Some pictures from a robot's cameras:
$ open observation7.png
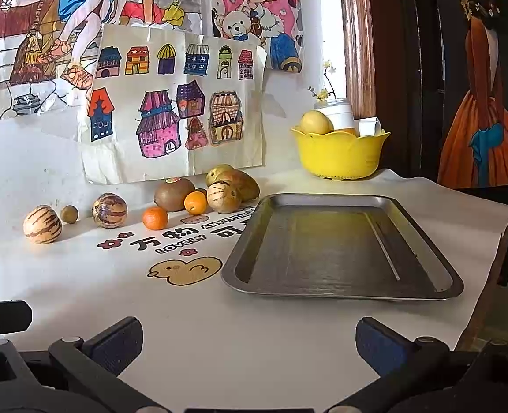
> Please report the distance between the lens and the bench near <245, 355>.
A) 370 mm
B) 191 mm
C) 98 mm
B
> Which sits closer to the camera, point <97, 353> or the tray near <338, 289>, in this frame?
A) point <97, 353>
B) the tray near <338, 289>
A
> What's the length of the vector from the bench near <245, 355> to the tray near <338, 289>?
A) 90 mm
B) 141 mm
A
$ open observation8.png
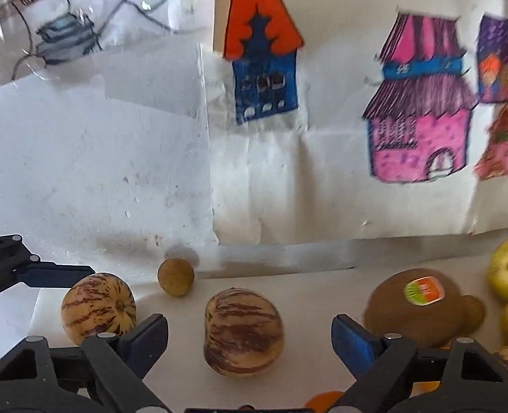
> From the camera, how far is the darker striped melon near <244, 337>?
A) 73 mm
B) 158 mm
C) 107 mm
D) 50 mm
B
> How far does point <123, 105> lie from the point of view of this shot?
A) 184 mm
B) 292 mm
A
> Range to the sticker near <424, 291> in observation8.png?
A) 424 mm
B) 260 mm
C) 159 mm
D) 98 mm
C
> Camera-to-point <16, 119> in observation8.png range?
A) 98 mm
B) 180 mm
B
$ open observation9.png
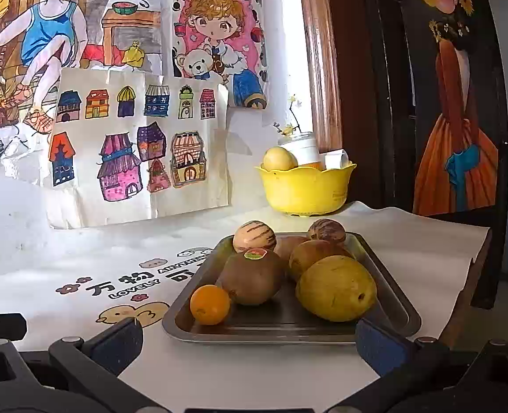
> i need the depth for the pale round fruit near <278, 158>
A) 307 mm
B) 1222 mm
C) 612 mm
C
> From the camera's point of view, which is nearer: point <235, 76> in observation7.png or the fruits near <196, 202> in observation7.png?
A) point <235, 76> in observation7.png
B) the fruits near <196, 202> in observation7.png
B
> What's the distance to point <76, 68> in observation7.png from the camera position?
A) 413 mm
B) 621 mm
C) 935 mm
A
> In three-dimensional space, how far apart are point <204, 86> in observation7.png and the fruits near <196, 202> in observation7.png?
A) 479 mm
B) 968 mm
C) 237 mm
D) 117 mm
C
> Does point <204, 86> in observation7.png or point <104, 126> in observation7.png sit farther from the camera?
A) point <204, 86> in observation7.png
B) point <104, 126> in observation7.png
A
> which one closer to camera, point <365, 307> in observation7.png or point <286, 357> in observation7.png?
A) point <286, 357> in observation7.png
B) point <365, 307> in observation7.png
A
